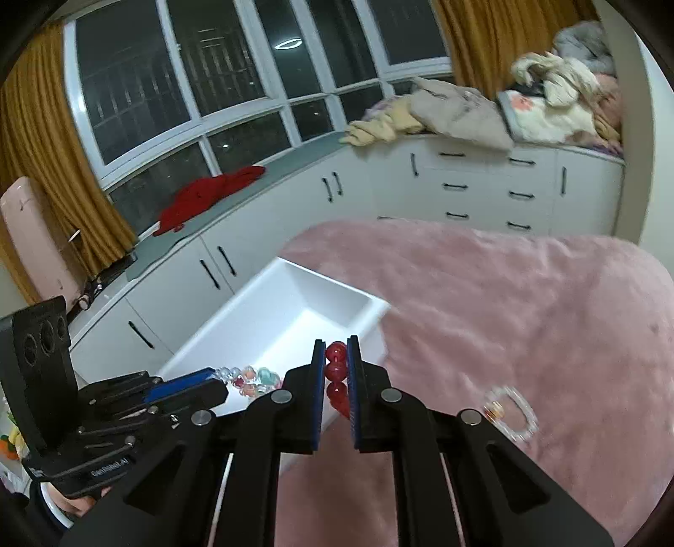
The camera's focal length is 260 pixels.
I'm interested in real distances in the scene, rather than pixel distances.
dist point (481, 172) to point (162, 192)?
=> Approximately 166.0 cm.
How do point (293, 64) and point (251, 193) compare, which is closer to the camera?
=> Point (251, 193).
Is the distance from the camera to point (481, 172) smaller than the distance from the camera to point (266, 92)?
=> Yep.
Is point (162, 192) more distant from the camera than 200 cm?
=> Nope.
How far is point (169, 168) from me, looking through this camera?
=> Approximately 112.7 cm.
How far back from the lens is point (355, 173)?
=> Approximately 135.7 cm.
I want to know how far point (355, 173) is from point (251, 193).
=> Approximately 65.3 cm.
